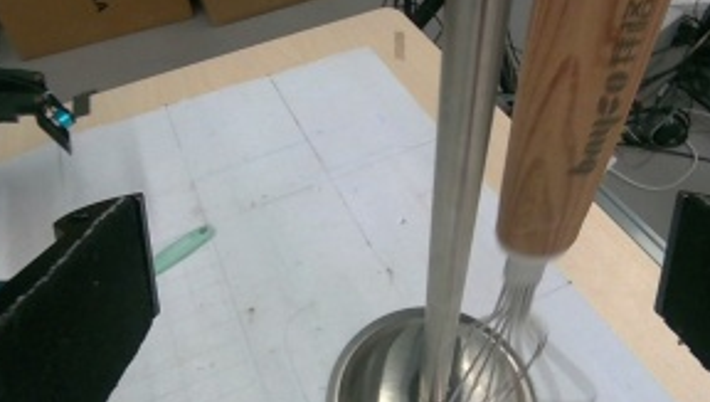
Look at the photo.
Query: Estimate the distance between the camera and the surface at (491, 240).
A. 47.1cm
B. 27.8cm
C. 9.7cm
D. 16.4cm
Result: A
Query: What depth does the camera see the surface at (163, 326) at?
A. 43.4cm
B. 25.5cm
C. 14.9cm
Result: A
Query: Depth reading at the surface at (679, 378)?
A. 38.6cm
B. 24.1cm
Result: A
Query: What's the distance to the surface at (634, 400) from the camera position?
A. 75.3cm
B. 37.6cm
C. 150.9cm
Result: B
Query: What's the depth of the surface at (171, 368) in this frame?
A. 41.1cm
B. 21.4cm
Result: A
